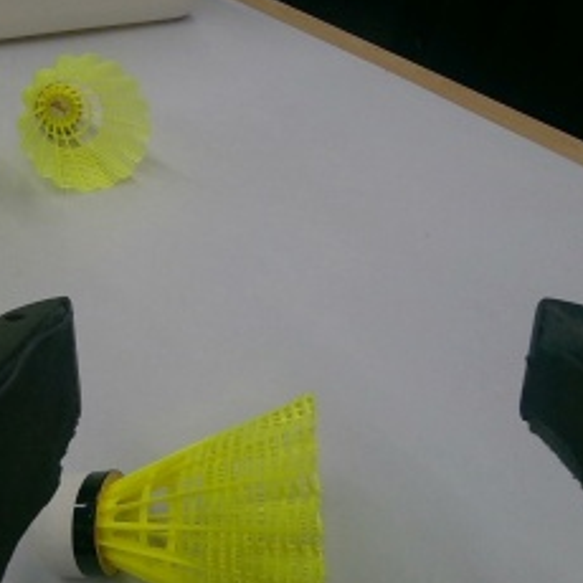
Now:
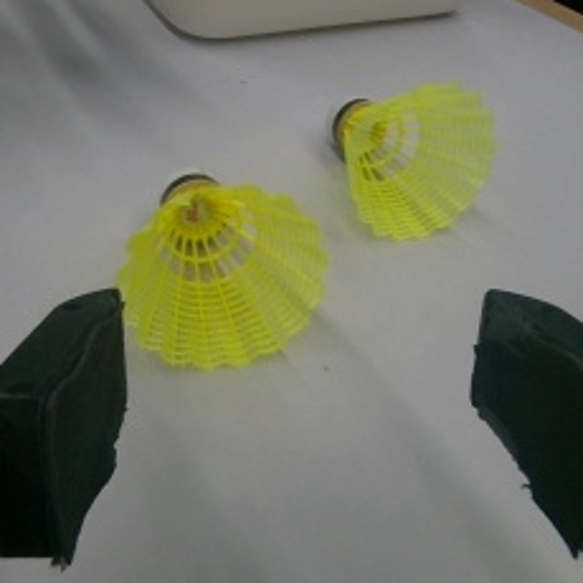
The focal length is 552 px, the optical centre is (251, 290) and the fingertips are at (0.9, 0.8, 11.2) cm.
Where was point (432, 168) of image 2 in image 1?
[113, 132]
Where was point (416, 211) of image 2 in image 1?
[104, 168]
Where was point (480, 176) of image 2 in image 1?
[144, 132]
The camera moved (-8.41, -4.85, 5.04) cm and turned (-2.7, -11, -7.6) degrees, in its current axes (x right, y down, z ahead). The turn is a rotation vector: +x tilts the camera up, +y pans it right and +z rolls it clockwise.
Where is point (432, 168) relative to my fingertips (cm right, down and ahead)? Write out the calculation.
Same point in image 1: (113, 132)
Lens distortion: small
With the camera's turn undone = (113, 132) rotated by (2.7, 11, 7.6) degrees = (244, 98)
Parallax in x = 244 - 432 = -188 px
Pixels from centre = 244 - 251 = -7 px
Depth = (focal length * move right - pixels from centre * move ahead) / parallax = (552 * (-8.41) - (-7) * 5.04) / (-188) = (-4642.32 - (-35.28)) / (-188) = -4607.04 / (-188) = 24.5 cm
Right of the camera = (x - centre x) * depth / focal length = (432 - 251) * 24.5 / 552 = 8.0 cm
Down from the camera = (y - centre y) * depth / focal length = (168 - 290) * 24.5 / 552 = -5.4 cm
From the fingertips = (right, down, depth) - fingertips = (8.0, -5.4, 24.5) - (0.9, 0.8, 11.2) = (7.1, -6.2, 13.3) cm
Would the fingertips close on that exact spot? no
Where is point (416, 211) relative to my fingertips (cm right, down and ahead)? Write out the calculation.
Same point in image 1: (104, 168)
Lens distortion: small
With the camera's turn undone = (104, 168) rotated by (2.7, 11, 7.6) degrees = (231, 133)
Parallax in x = 231 - 416 = -185 px
Pixels from centre = 231 - 251 = -20 px
Depth = (focal length * move right - pixels from centre * move ahead) / parallax = (552 * (-8.41) - (-20) * 5.04) / (-185) = (-4642.32 - (-100.8)) / (-185) = -4541.52 / (-185) = 24.5 cm
Right of the camera = (x - centre x) * depth / focal length = (416 - 251) * 24.5 / 552 = 7.3 cm
Down from the camera = (y - centre y) * depth / focal length = (211 - 290) * 24.5 / 552 = -3.5 cm
From the fingertips = (right, down, depth) - fingertips = (7.3, -3.5, 24.5) - (0.9, 0.8, 11.2) = (6.4, -4.3, 13.3) cm
Would the fingertips close on that exact spot? no
